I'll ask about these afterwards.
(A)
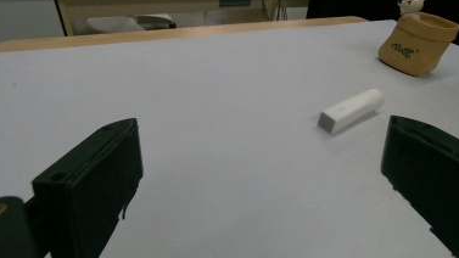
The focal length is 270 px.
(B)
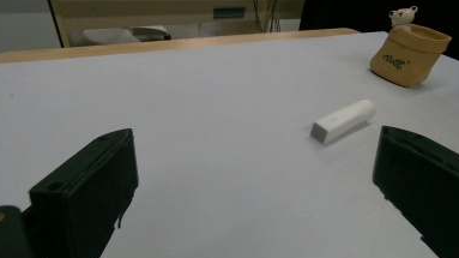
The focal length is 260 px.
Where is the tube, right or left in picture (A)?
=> Right.
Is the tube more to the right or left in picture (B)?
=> Right.
